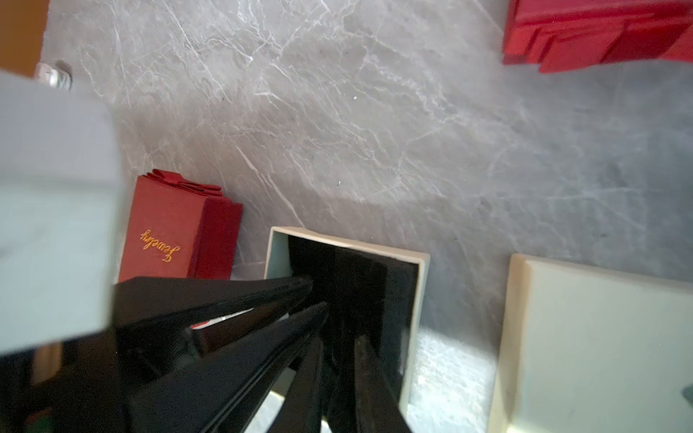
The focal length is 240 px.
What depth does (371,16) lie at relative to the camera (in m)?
0.156

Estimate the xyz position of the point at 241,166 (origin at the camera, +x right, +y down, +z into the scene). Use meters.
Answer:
(-0.078, -0.033, 0.194)

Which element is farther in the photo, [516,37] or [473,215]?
[473,215]

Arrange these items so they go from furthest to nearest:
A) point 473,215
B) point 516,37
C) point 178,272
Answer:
1. point 178,272
2. point 473,215
3. point 516,37

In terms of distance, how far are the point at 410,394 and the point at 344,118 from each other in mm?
158

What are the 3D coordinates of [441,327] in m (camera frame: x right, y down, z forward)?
(0.055, 0.058, 0.131)

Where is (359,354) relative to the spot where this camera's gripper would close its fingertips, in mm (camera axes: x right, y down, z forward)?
(6, -4, -11)

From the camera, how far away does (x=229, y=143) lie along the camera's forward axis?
0.200 m

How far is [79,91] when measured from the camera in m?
0.311

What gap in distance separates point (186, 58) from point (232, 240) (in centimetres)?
17.2

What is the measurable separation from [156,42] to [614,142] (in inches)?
14.40

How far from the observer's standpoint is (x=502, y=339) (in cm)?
11.6

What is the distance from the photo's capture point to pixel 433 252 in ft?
0.441

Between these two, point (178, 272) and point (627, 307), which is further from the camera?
point (178, 272)

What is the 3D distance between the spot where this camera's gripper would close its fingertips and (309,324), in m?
0.021

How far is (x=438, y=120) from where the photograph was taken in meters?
0.137

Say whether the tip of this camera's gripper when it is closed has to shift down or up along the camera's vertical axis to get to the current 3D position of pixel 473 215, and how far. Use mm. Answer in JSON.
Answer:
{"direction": "up", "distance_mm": 49}

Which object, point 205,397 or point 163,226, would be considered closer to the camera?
point 205,397

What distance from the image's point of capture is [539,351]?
0.096 meters

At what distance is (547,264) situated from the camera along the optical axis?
9.7 centimetres

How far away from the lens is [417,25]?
0.144 m

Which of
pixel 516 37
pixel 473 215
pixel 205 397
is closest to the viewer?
pixel 205 397

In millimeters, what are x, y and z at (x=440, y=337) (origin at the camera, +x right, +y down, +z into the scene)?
(55, 64, 131)

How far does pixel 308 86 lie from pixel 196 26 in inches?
5.66

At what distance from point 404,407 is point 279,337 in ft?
0.177

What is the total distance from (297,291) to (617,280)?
0.129 m

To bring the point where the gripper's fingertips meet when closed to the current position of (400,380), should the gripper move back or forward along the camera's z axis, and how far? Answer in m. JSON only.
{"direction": "forward", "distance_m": 0.021}
